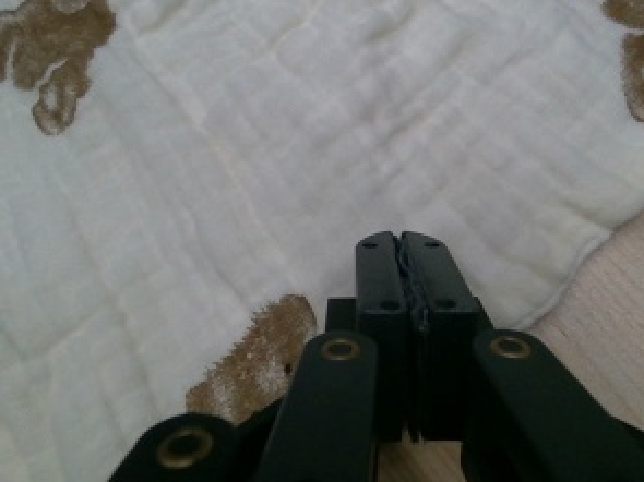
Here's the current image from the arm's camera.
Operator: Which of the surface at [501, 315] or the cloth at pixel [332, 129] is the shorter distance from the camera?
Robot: The surface at [501, 315], I think.
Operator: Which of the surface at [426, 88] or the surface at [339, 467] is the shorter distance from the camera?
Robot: The surface at [339, 467], I think.
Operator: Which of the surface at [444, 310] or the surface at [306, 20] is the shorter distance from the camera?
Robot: The surface at [444, 310], I think.
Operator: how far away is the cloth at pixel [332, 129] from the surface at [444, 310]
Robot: ~7.5 centimetres
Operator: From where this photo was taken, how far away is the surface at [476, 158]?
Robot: The surface at [476, 158] sits about 12.2 centimetres away.
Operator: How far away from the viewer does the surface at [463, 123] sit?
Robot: It's roughly 12.6 centimetres from the lens.
